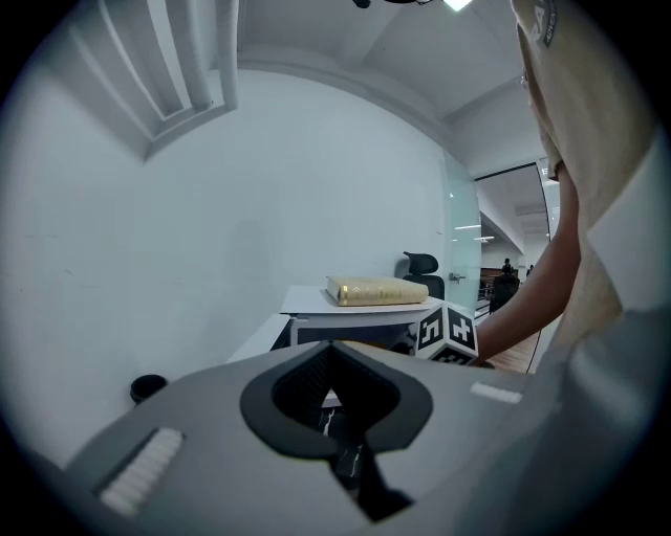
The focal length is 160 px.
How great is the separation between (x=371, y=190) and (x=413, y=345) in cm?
103.5

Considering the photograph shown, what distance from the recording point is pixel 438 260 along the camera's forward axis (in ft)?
4.267

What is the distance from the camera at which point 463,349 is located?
15.2 centimetres

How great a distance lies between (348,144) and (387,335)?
3.886 ft

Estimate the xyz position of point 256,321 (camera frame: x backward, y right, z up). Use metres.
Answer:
(-0.787, -0.430, -0.304)

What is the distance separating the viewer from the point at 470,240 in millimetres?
1485

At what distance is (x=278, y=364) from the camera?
2.91 inches

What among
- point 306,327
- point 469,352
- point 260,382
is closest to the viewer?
point 260,382

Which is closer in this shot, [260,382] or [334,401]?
[260,382]

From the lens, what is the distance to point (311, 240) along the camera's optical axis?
2.915 feet

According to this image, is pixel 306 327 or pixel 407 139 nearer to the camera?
pixel 306 327

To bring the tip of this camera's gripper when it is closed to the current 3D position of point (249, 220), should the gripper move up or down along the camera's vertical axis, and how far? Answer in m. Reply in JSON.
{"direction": "up", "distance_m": 0.298}

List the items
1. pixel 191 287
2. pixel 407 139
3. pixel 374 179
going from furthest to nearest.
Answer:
pixel 407 139
pixel 374 179
pixel 191 287

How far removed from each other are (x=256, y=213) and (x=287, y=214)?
0.559 ft

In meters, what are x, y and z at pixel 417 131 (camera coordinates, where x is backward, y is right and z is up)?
(-1.236, 0.859, 1.410)

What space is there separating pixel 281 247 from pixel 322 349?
800 mm

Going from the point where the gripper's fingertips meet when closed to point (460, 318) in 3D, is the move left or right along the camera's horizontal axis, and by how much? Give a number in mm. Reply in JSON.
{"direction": "right", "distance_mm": 171}

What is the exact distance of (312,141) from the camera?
86.4cm

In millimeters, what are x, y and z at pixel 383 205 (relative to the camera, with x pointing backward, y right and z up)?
(-1060, 342, 434)

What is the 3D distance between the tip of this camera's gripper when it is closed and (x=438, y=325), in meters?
0.156

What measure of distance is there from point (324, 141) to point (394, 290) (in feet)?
3.495

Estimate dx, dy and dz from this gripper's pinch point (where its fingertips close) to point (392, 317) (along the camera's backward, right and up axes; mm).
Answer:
(-188, 107, -49)

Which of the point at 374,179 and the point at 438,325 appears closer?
the point at 438,325

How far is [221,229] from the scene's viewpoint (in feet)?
2.335

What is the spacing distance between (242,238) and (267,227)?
0.472 feet

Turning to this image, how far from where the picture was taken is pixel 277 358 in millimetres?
81

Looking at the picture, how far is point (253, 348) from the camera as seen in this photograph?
0.141m
